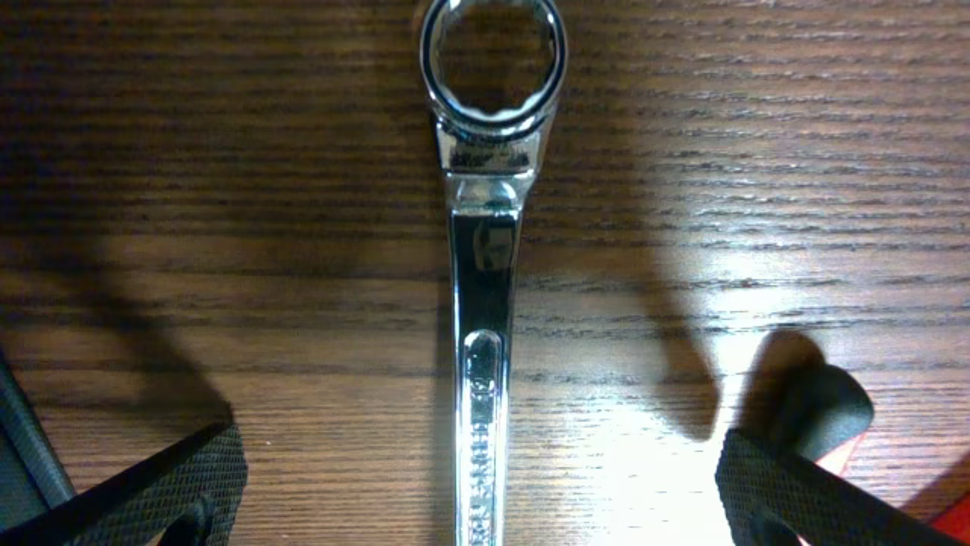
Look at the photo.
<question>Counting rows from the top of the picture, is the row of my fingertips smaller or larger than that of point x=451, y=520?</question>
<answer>The row number is smaller for the fingertips.</answer>
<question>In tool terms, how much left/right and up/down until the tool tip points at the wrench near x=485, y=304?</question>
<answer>About 1 millimeter to the right and 32 millimeters up.</answer>
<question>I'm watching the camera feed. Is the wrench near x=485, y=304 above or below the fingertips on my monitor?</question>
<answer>In the picture, the wrench near x=485, y=304 is above the fingertips.</answer>
